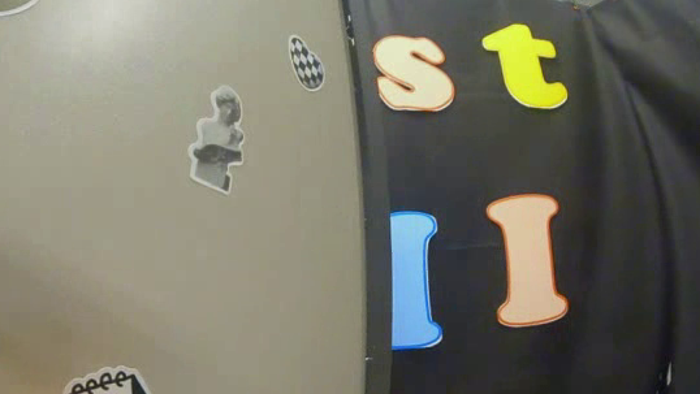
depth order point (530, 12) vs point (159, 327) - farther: point (530, 12)
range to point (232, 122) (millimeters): 223
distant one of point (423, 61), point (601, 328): point (423, 61)
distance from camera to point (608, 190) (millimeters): 843
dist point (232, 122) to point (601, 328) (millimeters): 911
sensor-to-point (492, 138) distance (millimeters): 897
